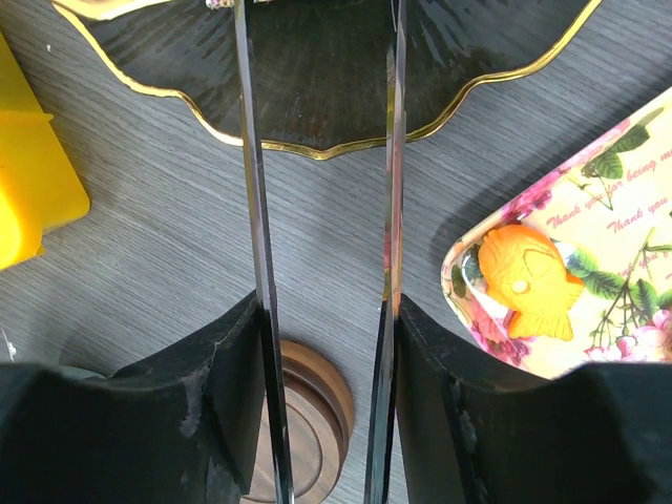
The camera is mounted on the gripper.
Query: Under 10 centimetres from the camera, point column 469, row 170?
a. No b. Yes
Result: a
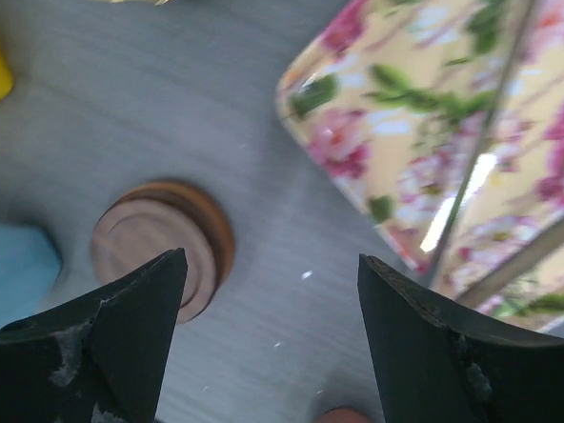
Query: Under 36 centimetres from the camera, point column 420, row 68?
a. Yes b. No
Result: a
